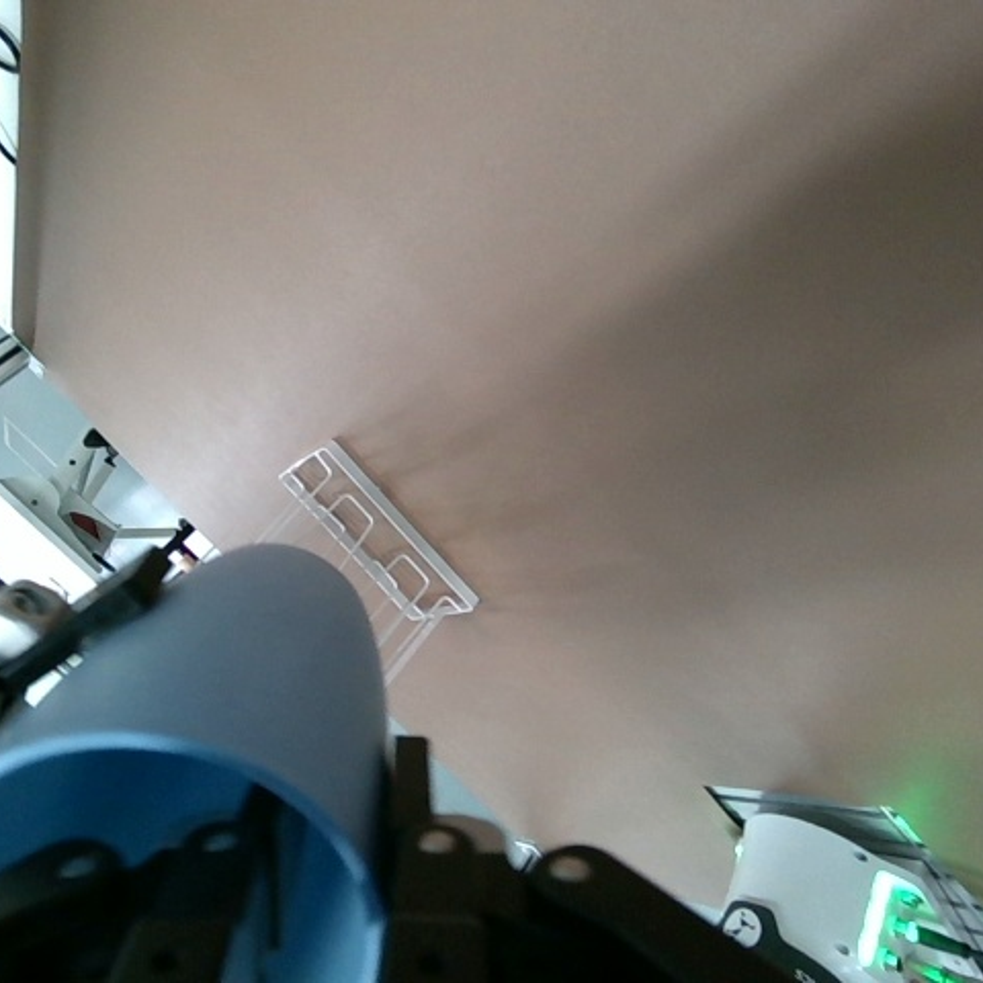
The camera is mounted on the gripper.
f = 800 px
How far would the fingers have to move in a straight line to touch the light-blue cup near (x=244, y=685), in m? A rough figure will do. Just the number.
0.04
